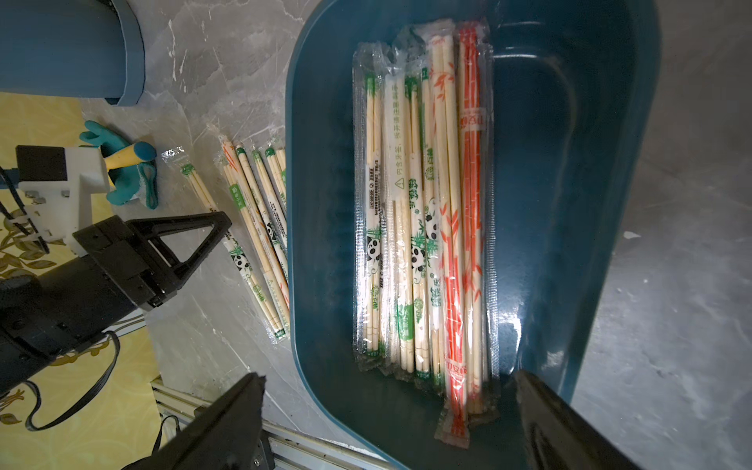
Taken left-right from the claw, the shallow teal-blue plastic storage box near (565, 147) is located 102mm to the right.
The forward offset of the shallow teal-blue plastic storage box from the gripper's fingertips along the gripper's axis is 90mm.
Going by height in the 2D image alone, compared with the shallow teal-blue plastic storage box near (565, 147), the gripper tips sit lower.
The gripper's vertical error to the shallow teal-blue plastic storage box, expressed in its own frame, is 63mm up.
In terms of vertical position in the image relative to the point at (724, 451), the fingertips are further up.
